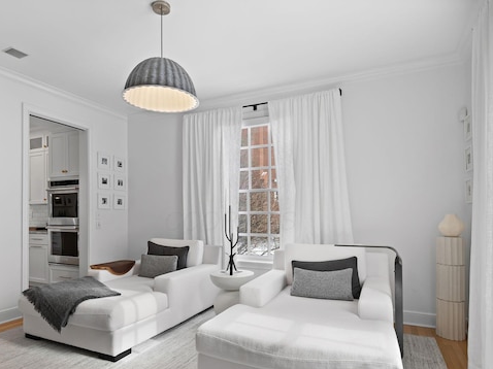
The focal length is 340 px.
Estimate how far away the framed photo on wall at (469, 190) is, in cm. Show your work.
Edges: (468, 178), (468, 203)
Real size ≈ 22.5 cm
Size in pixels = 203 - 178 = 25 px
Depth = focal length · real size / size in pixels = 340 · 22.5 / 25 = 306.0 cm
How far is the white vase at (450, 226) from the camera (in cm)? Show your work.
Edges: (437, 226), (464, 226)
Real size ≈ 24.0 cm
Size in pixels = 464 - 437 = 27 px
Depth = focal length · real size / size in pixels = 340 · 24.0 / 27 = 302.2 cm
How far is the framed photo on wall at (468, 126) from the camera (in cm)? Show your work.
Edges: (467, 115), (467, 140)
Real size ≈ 22.7 cm
Size in pixels = 140 - 115 = 25 px
Depth = focal length · real size / size in pixels = 340 · 22.7 / 25 = 308.7 cm
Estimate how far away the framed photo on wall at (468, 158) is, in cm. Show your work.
Edges: (468, 143), (469, 170)
Real size ≈ 25.2 cm
Size in pixels = √((469 - 468)² + (170 - 143)²) = 27 px
Depth = focal length · real size / size in pixels = 340 · 25.2 / 27 = 317.3 cm
